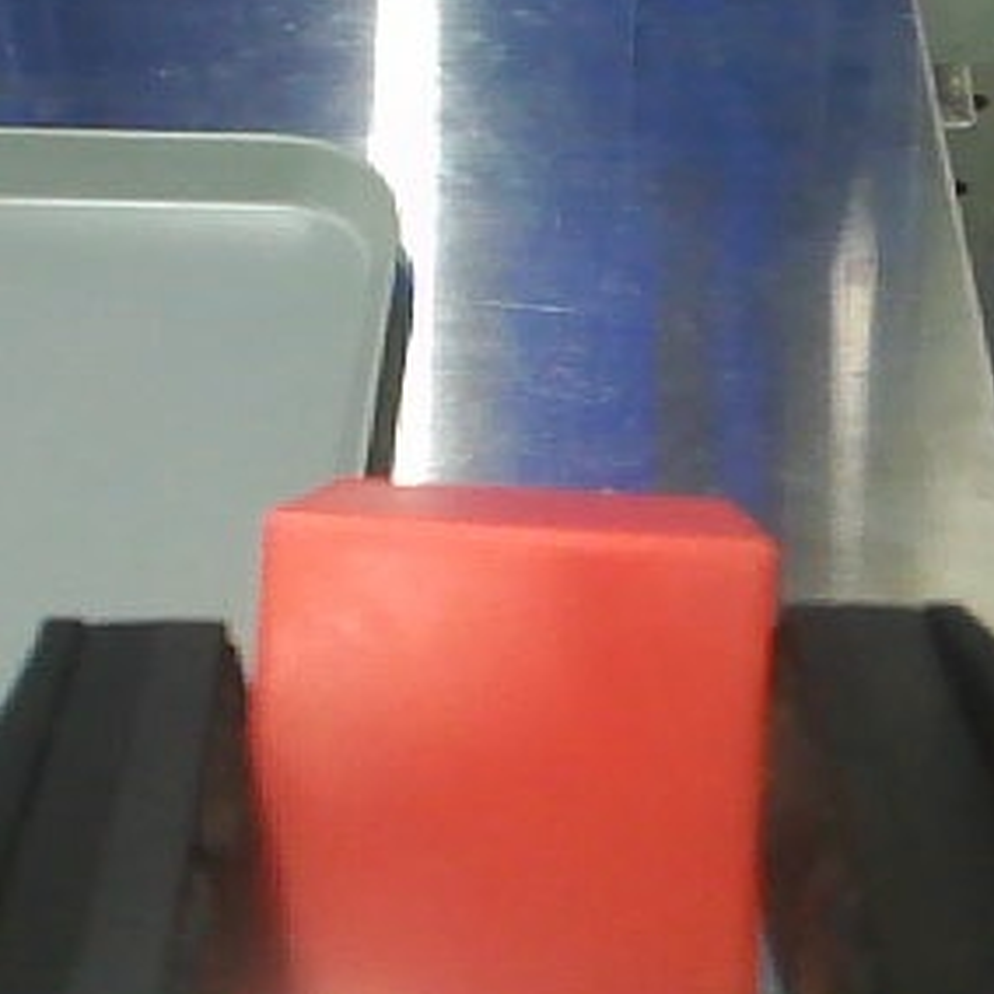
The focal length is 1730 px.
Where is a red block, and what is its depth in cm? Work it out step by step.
Pixel: (495, 824)
Endpoints: (249, 759), (766, 790)
Apparent size = sqrt((766 - 249)**2 + (790 - 759)**2) = 518 px
Real size ~ 3.2 cm
Depth = focal length * real size / apparent size = 1730 * 3.2 / 518 = 10.7 cm
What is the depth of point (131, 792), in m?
0.09
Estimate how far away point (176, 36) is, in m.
0.51
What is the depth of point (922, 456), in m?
0.38
